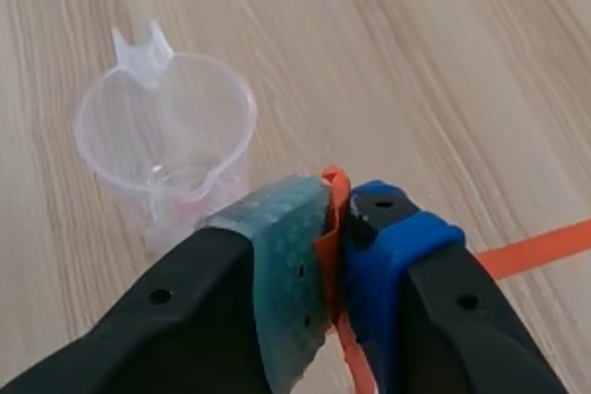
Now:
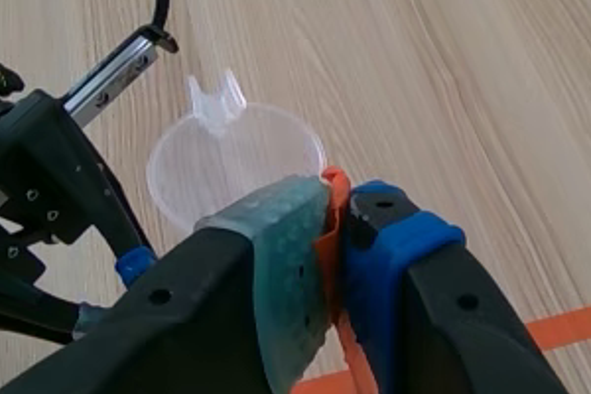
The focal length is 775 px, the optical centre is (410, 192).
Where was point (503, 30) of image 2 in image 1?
out of view
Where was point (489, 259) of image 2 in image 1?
[429, 196]
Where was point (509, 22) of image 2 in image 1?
out of view
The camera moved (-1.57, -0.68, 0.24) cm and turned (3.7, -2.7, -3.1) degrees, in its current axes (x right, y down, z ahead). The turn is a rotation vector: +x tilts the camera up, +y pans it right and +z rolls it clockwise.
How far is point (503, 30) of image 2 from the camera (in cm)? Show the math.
Match in image 1: out of view, so can't triangulate
Estimated depth ≈ 61.6 cm
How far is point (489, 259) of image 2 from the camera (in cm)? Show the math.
Match in image 1: (429, 196)
Lens distortion: small
Corrected for the turn = (429, 196) rotated by (-3.7, 2.7, 3.1) degrees = (464, 248)
Shift in x = 464 - 489 = -25 px
Pixels from centre = 464 - 410 = 54 px
Depth = (focal length · move right - pixels from centre · move ahead) / shift = (775 · (-1.57) - 54 · 0.24) / (-25) = (-1216.75 - 12.96) / (-25) = -1229.71 / (-25) = 49.2 cm
